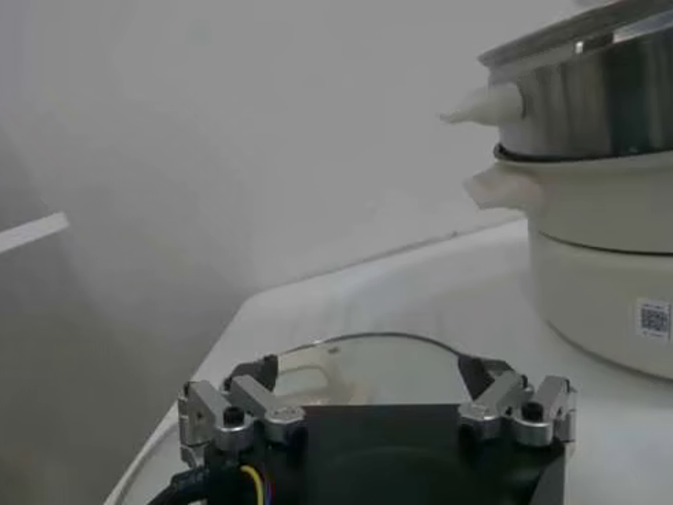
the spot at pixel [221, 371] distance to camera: 49.0 cm
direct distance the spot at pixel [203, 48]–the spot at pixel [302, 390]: 50.1 cm
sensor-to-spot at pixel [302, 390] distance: 31.5 cm
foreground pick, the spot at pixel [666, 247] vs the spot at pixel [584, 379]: The spot at pixel [666, 247]
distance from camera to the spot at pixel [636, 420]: 25.6 cm
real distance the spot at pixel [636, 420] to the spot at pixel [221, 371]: 38.1 cm
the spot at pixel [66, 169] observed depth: 68.4 cm
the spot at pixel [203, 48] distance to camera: 61.4 cm
